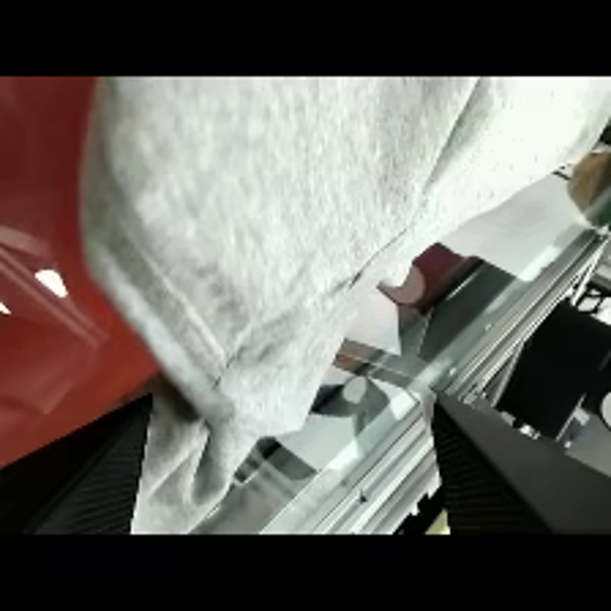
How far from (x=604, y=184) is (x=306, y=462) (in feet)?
1.517

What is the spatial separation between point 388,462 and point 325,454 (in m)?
0.138

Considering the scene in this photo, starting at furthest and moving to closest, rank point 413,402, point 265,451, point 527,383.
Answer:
point 527,383, point 413,402, point 265,451

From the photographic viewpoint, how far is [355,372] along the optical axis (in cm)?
40.9

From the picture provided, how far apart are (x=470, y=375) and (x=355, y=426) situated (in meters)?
0.208

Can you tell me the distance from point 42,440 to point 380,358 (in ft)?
0.911

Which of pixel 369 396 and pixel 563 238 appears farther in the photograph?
pixel 563 238

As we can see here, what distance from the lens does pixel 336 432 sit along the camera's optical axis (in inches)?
15.81

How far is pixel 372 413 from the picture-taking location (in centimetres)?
42.8

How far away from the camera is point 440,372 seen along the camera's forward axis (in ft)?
1.678

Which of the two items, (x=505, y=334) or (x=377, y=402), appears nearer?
(x=377, y=402)

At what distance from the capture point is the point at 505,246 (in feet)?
1.748

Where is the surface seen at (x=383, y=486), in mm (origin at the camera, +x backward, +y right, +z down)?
(-506, 76, 132)

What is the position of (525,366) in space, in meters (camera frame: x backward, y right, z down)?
(-0.681, 0.250, 0.053)

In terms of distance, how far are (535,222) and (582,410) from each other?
0.223 m

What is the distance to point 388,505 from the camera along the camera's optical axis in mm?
632

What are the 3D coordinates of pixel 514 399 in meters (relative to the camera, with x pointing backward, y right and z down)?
(-0.704, 0.247, 0.090)

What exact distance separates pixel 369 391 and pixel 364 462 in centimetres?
7.2

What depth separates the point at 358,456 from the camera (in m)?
0.447

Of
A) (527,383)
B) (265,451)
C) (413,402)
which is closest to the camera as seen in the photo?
(265,451)

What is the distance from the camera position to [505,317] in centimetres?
60.5

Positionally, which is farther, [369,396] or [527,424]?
[527,424]

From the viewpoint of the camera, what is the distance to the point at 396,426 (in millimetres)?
493
